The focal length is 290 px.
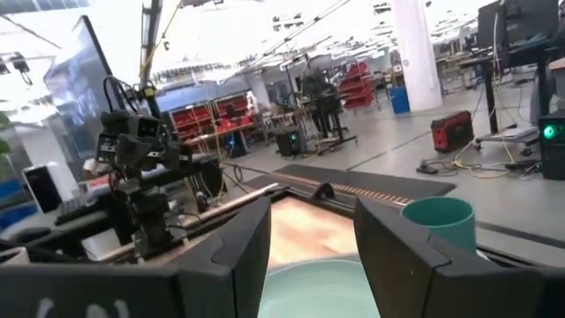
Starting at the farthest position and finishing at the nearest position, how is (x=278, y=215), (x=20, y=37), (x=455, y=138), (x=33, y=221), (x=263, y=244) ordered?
(x=20, y=37) → (x=455, y=138) → (x=33, y=221) → (x=278, y=215) → (x=263, y=244)

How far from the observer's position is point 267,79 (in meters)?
5.179

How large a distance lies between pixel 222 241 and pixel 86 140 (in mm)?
1574

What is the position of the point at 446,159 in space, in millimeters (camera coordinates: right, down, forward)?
(1663, -21, 2954)

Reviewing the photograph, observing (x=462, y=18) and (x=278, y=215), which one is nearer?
(x=278, y=215)

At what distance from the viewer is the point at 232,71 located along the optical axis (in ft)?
16.517

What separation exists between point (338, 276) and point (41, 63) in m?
5.118

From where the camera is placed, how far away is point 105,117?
59.8cm

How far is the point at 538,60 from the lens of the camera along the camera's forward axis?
2.483 meters

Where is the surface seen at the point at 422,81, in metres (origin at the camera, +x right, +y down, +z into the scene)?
(2.264, -1.325, 4.726)

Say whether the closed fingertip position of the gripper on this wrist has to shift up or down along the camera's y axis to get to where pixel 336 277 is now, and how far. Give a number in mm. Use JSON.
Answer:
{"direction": "down", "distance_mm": 158}

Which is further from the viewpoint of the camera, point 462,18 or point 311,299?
point 462,18

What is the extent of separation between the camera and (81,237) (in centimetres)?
104.1

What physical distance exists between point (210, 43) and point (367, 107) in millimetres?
3050

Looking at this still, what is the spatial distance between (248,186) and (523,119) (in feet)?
10.942

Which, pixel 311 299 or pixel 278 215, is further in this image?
pixel 278 215

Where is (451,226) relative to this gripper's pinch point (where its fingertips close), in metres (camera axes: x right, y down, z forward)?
(0.165, 0.051, 0.192)

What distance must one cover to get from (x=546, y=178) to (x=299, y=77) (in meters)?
3.688

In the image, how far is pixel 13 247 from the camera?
23.67 inches

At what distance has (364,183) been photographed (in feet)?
9.979

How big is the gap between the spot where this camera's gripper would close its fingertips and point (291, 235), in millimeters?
525

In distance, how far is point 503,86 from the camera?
12.806 feet

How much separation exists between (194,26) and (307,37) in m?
1.944

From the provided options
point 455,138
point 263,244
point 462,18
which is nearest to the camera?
point 263,244

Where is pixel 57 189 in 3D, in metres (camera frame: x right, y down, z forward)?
(-1.421, 0.174, 1.759)

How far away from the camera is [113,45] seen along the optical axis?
4053mm

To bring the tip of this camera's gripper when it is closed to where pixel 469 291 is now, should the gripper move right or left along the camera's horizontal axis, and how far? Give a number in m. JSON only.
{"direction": "right", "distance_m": 0.024}
